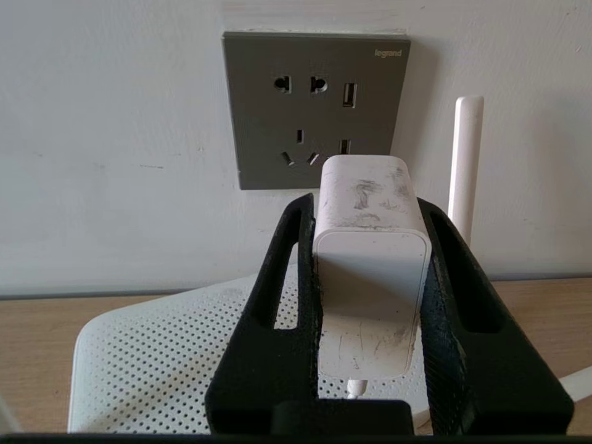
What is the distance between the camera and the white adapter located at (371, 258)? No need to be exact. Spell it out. ten centimetres
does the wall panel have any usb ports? yes, it does
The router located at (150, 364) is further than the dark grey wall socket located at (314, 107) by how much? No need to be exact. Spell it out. four centimetres
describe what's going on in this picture a black gripper is holding a scuffed white power adapter in front of a pale wall. a dark grey legrand socket panel is mounted on the wall, and a white device with a perforated top and an upright antenna sits on a wooden surface below it.
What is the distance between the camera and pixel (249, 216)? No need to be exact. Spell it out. twenty-seven centimetres
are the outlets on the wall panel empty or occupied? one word empty
